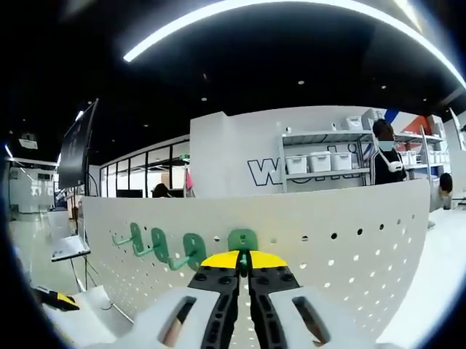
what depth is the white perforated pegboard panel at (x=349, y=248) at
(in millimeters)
99 mm.
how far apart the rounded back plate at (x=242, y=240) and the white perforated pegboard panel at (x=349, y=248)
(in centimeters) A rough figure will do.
10 cm.
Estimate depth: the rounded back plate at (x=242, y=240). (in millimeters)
121 mm.
